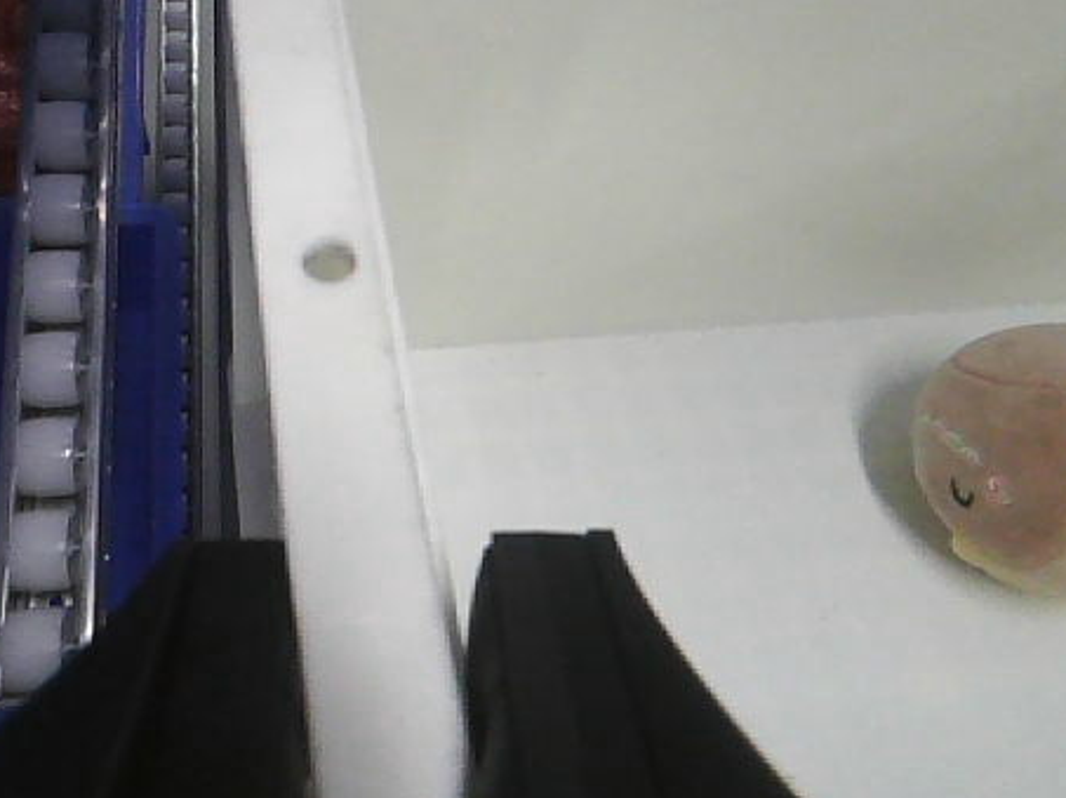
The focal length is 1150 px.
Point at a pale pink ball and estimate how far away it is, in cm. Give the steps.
Pixel: (1048, 455)
Edges: (1041, 326), (1041, 599)
Size in pixels = 599 - 326 = 273 px
Actual size ≈ 7.9 cm
Distance = focal length * actual size / size in pixels = 1150 * 7.9 / 273 = 33.3 cm
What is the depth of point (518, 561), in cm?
10.5
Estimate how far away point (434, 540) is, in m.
0.113
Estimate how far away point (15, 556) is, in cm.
39.6
